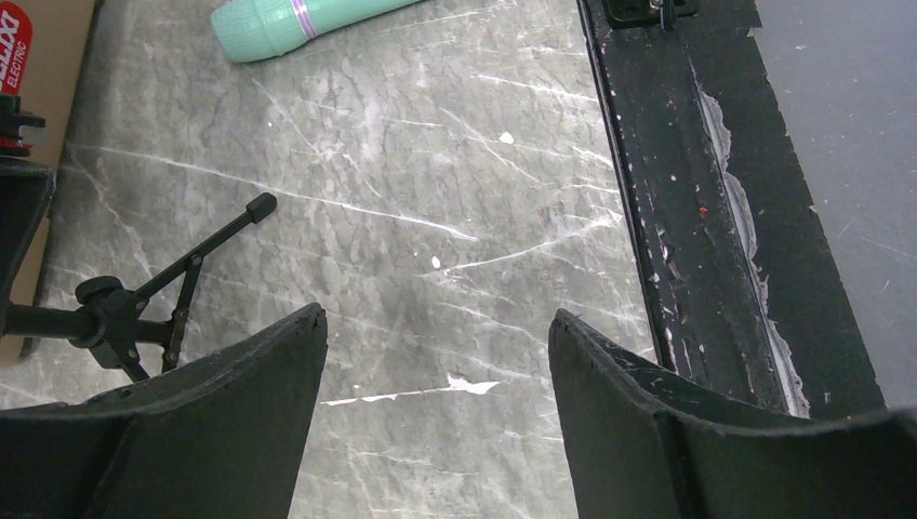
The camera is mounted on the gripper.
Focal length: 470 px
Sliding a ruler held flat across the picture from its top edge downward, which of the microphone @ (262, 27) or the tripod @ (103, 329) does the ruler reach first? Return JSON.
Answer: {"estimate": "the microphone"}
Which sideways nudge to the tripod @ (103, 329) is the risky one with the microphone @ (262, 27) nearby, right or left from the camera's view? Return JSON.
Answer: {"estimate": "right"}
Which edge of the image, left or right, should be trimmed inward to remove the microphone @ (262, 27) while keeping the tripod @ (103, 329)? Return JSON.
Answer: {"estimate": "right"}
